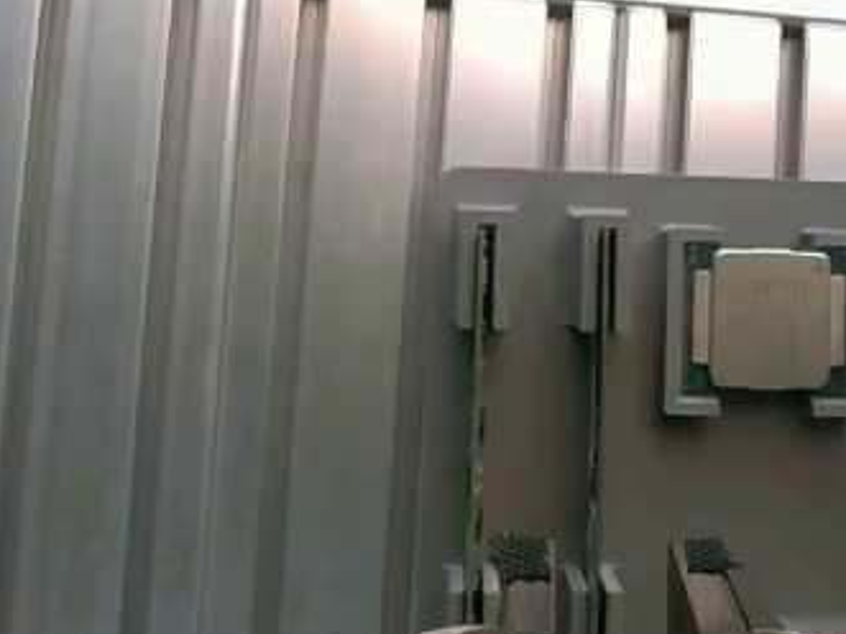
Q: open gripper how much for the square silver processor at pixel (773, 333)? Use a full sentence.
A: Measured across, the square silver processor at pixel (773, 333) comes to 4.4 cm.
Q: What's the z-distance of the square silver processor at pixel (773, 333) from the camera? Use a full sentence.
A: From the lens, the square silver processor at pixel (773, 333) is about 31.2 cm away.
